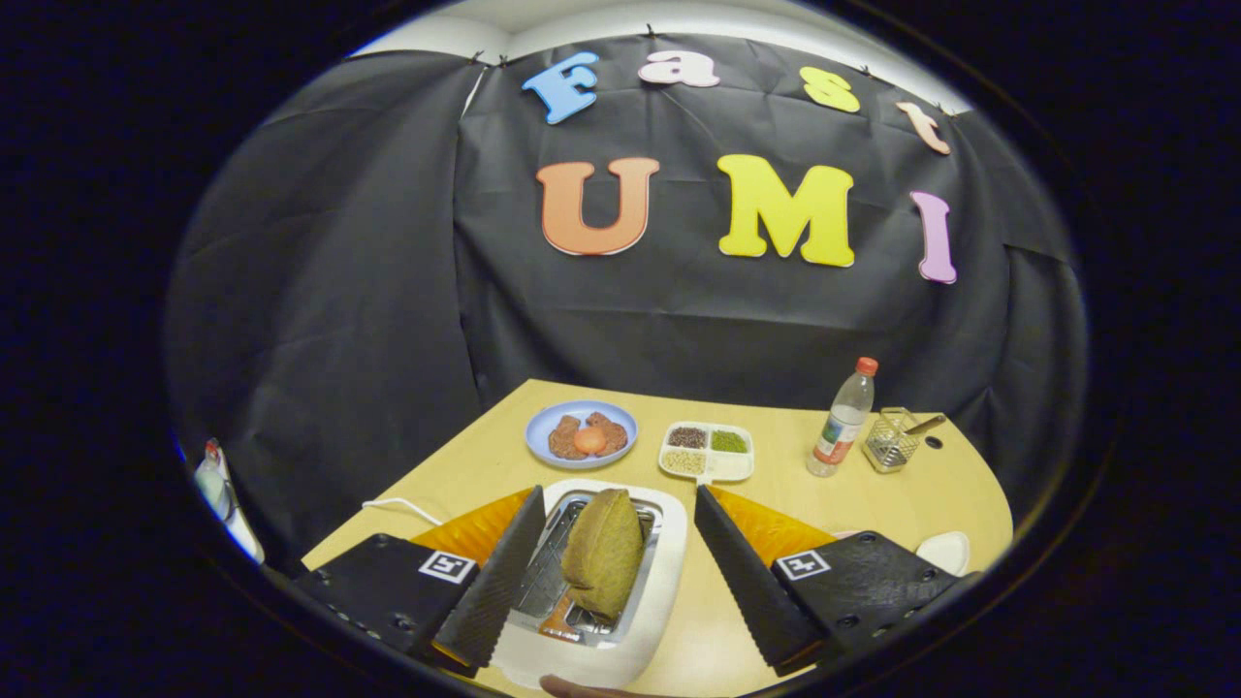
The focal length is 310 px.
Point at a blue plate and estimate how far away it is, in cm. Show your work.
Location: (579, 408)
Endpoints: (525, 434), (637, 434)
Span in pixels = 637 - 525 = 112 px
Actual span ≈ 20.4 cm
Depth = focal length × actual span / span in pixels = 310 × 20.4 / 112 = 56.5 cm
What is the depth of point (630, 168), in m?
0.677
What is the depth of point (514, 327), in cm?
87.1
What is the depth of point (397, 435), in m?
0.667
